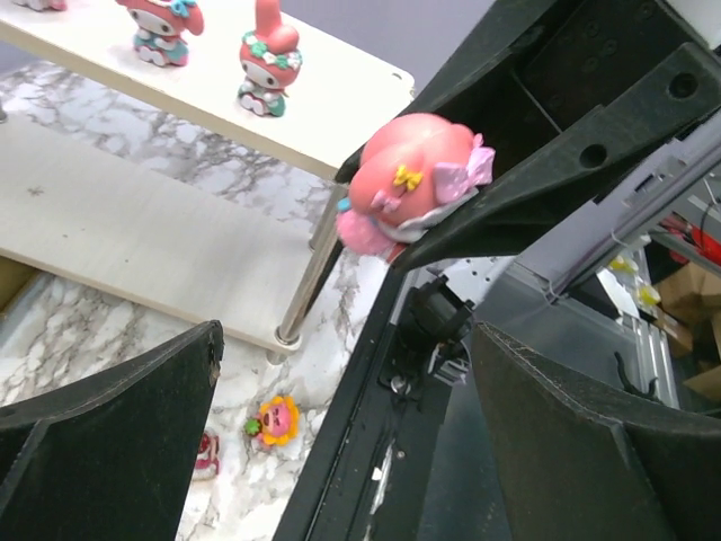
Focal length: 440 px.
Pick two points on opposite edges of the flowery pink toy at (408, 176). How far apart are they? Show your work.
Real span ≈ 6.1 cm
Endpoints: (338, 232), (468, 129)
Apparent span = √((468 - 338)² + (232 - 129)²) = 166 px
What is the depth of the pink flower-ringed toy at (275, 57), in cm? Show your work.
Real span ≈ 4.2 cm
Endpoints: (240, 56), (301, 59)
Apparent span = √((301 - 240)² + (59 - 56)²) = 61 px
Distance = focal length · real span / apparent span = 440 · 4.2 / 61 = 30.3 cm
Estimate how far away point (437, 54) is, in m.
0.692
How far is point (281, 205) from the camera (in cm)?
77.4
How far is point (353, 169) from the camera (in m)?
0.170
